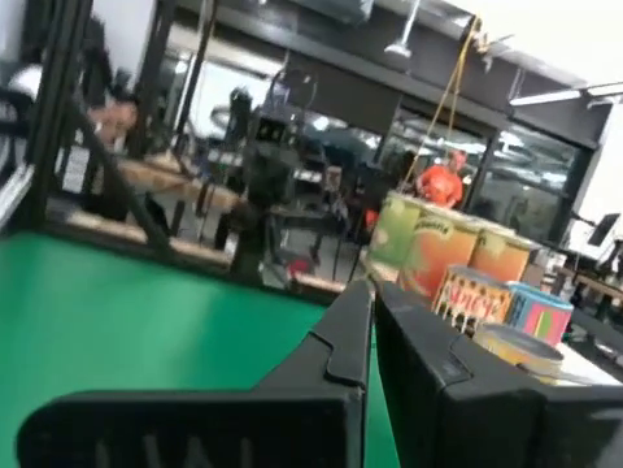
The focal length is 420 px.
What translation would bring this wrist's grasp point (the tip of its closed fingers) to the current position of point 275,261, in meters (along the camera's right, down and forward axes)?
(-0.082, 0.033, 0.676)

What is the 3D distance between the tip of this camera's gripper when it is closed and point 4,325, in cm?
47.7

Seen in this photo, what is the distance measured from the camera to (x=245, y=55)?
180.61 inches

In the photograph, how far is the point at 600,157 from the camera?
495.3 centimetres

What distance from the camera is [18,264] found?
0.594m

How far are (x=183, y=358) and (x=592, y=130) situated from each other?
5.963 meters

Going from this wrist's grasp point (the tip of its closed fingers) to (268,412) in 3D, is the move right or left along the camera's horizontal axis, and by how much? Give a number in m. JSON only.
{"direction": "left", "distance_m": 0.021}

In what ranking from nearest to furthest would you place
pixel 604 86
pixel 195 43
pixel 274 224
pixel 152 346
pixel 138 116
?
pixel 152 346, pixel 274 224, pixel 138 116, pixel 604 86, pixel 195 43

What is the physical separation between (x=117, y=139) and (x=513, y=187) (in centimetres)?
461.6

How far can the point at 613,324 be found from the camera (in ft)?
10.350

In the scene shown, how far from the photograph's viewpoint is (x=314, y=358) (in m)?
0.066

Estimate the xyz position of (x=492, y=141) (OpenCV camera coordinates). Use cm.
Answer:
(216.3, -110.8, 488.1)

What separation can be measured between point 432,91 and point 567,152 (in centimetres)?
194.6

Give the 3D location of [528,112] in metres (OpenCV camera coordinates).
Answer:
(2.644, -1.475, 4.925)

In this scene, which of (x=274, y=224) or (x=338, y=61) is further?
(x=338, y=61)

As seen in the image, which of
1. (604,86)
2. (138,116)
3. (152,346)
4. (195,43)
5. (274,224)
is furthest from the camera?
(195,43)

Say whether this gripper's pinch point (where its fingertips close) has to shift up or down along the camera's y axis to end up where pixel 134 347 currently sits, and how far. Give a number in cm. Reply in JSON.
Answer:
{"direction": "down", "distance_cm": 10.7}

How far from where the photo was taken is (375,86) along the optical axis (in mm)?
4638

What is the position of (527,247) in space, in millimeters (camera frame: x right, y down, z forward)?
(230, 14, 433)

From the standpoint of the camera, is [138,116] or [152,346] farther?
[138,116]

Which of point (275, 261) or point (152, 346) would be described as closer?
point (152, 346)

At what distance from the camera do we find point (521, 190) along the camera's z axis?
5.069m

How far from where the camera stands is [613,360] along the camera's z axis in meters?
2.997

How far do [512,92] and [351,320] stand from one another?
5.417 m

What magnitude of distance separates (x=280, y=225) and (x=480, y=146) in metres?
4.639

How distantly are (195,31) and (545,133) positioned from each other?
4.221 meters

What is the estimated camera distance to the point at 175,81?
4.493 meters
